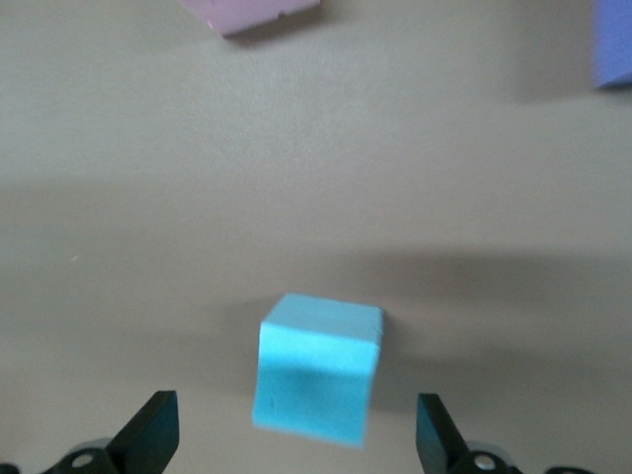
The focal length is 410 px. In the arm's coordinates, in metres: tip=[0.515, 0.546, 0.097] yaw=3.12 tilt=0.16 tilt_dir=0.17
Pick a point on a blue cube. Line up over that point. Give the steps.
Blue cube: pixel (319, 342)
Where the gripper would land: (320, 358)
Gap right in the image ≈ 0.000 m
Gap up in the image ≈ 0.008 m
Image right, in the arm's axes = (cos(yaw), sin(yaw)) = (cos(3.12), sin(3.12)) = (-1.000, 0.022)
Image up, in the arm's axes = (-sin(yaw), cos(yaw)) = (-0.022, -1.000)
Move = gap right × image right + gap up × image up = 0.000 × (-1.000, 0.022) + 0.008 × (-0.022, -1.000) = (0.000, -0.008) m
Goal = tip + move = (0.515, 0.546) + (0.000, -0.008) = (0.515, 0.538) m
Length of the move = √(0.000² + (-0.008)²) = 0.008 m
Lined up to begin with (within 0.02 m)? 0.008 < 0.02, so yes
